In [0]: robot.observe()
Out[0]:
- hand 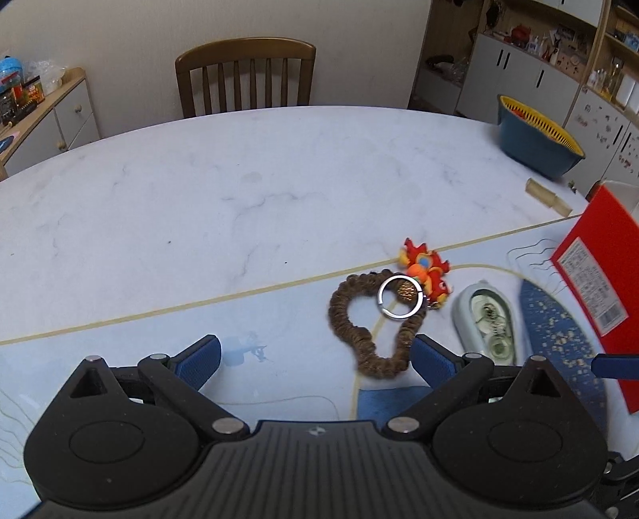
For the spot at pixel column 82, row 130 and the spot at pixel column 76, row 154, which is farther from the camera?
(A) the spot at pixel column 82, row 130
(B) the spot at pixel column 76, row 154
A
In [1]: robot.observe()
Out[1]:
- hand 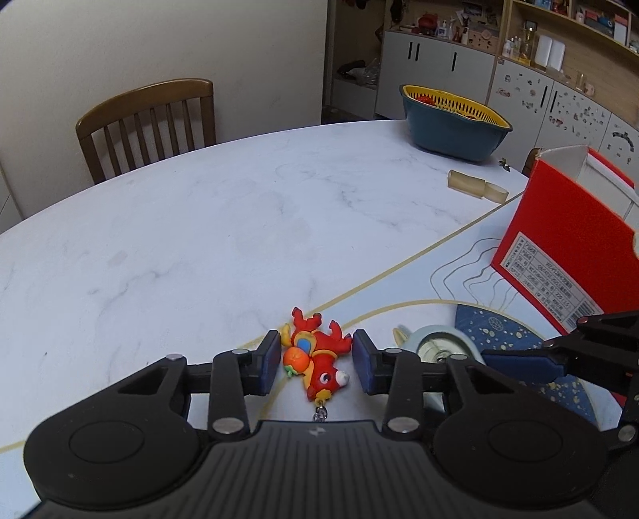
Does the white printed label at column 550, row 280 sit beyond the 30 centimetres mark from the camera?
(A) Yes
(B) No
B
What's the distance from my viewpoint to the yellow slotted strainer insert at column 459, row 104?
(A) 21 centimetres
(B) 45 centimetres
B
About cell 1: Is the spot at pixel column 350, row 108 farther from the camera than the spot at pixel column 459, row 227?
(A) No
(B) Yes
B
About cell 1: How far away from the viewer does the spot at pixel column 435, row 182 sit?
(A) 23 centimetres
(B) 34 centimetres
B
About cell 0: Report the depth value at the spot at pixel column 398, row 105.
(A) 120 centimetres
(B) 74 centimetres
A
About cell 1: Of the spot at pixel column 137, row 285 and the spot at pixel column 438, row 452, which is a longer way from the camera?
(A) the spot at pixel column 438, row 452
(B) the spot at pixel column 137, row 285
B
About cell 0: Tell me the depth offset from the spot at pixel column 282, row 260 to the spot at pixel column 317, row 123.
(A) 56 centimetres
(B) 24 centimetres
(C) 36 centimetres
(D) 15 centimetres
D
